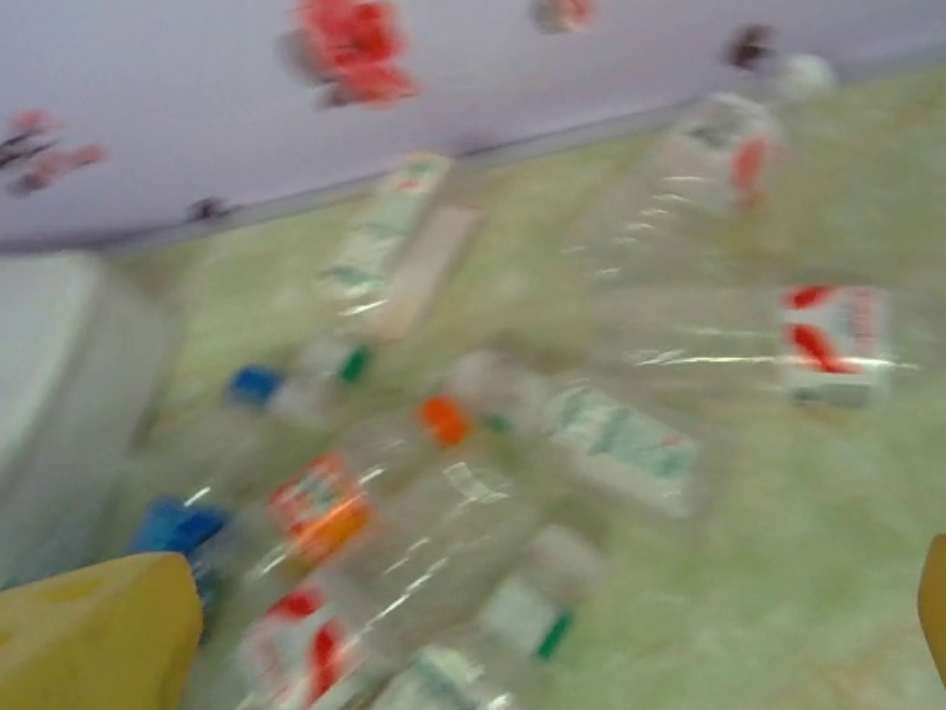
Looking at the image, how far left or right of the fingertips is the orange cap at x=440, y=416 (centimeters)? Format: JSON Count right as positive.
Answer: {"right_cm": -6.2}
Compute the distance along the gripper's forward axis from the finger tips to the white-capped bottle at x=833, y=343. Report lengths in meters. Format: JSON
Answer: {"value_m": 0.250}
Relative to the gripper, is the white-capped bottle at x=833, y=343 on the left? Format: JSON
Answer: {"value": false}
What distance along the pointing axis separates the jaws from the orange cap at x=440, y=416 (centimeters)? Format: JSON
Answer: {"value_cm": 28.7}
